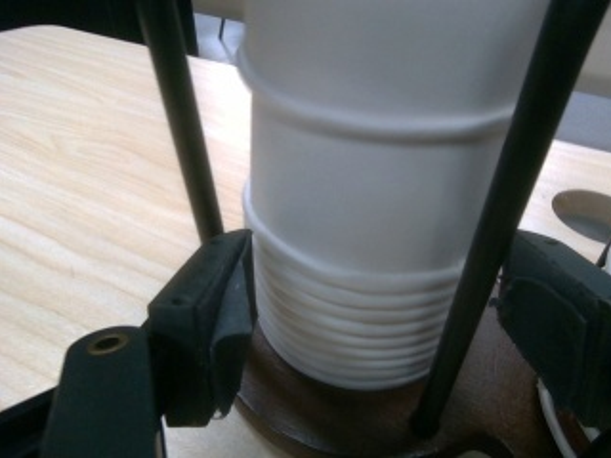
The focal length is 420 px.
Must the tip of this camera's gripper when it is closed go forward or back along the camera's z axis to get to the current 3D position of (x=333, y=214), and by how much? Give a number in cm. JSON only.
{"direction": "back", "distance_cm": 3.8}

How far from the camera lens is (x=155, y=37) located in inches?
3.07

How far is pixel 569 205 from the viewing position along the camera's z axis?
22.0 centimetres

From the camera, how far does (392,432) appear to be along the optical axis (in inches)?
4.45

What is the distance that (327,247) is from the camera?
78 mm

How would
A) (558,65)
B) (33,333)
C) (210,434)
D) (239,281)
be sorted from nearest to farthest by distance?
(558,65)
(239,281)
(210,434)
(33,333)

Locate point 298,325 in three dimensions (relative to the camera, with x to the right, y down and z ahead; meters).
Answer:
(-0.001, 0.022, 0.096)

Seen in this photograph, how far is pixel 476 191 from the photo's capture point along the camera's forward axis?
0.069 m

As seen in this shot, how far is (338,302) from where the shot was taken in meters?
0.085

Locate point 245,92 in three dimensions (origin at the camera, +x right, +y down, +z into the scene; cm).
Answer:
(-4.7, -10.9, 33.5)

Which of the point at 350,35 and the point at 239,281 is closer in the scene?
the point at 350,35

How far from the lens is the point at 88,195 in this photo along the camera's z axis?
0.733 ft

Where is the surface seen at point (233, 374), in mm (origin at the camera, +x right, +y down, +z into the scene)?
(-13, 26, 75)

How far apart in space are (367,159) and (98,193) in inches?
7.79

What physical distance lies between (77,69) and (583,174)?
396 mm

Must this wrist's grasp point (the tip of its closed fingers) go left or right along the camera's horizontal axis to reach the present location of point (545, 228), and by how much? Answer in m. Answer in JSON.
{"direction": "right", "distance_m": 0.103}

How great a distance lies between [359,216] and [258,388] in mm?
77

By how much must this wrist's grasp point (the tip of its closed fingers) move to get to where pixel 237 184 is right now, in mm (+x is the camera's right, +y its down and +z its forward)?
(-54, -31, 119)

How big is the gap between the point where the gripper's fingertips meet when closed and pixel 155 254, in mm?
113

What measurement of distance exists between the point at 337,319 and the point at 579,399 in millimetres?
46

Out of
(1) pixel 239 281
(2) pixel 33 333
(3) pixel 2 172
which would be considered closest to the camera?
(1) pixel 239 281

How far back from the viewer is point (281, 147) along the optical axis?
0.239 ft

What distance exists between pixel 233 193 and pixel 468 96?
17.6cm

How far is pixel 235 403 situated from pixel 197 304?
0.079 metres

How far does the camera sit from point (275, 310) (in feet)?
0.330

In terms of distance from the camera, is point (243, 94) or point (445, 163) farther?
point (243, 94)

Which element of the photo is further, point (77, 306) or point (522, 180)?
point (77, 306)
